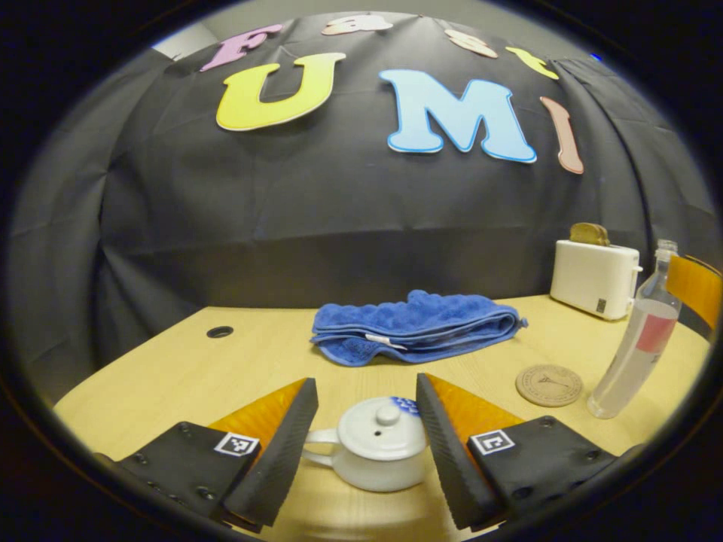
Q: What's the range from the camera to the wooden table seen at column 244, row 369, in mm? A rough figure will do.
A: Its depth is about 299 millimetres.
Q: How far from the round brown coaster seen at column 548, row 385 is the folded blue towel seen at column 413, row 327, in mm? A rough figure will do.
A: approx 229 millimetres
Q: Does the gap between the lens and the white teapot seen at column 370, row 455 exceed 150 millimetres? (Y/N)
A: N
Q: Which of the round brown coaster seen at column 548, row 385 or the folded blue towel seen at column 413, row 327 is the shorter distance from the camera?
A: The round brown coaster, I think.
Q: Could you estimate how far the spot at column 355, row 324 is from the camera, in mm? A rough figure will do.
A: Around 354 millimetres.
